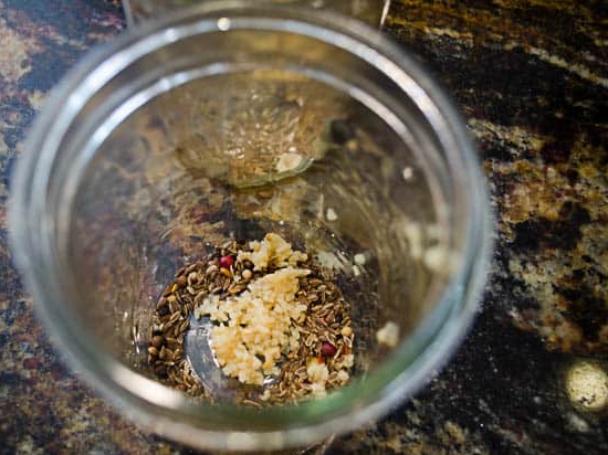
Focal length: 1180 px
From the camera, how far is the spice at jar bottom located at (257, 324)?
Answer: Around 377mm.
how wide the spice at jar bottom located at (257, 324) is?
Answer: Around 65mm.
